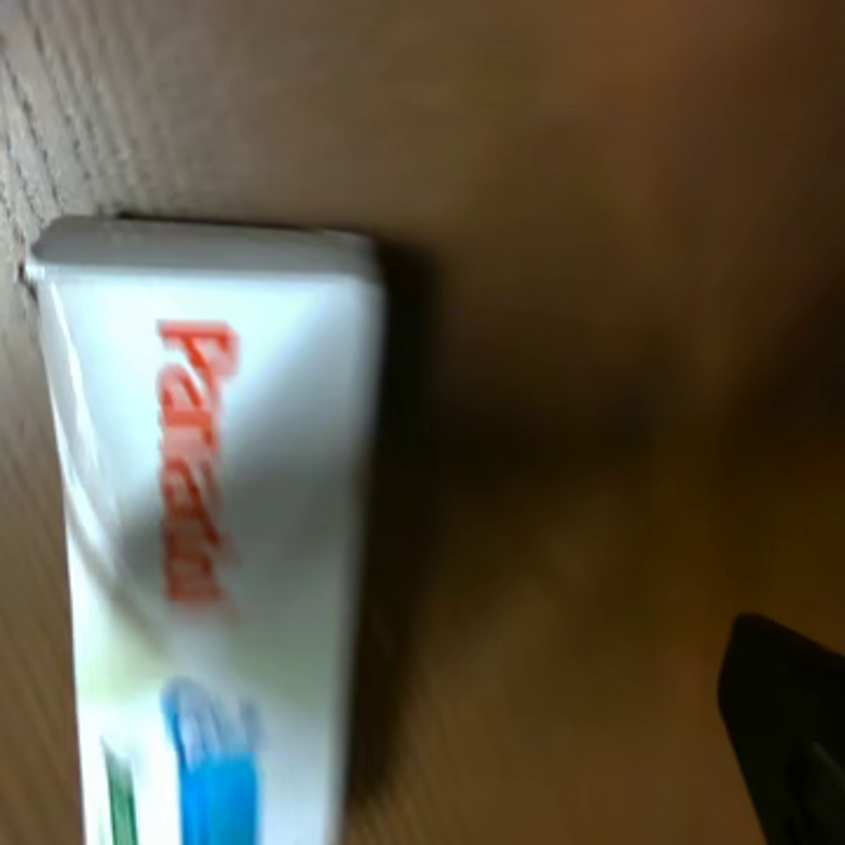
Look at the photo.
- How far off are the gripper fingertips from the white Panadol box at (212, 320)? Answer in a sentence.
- Measured from the fingertips, the white Panadol box is 5.1 centimeters away.
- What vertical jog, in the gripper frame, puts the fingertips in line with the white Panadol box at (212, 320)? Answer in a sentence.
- For the arm to point straight at the white Panadol box at (212, 320), its up/down shift in the gripper's frame is 4.0 centimeters up.
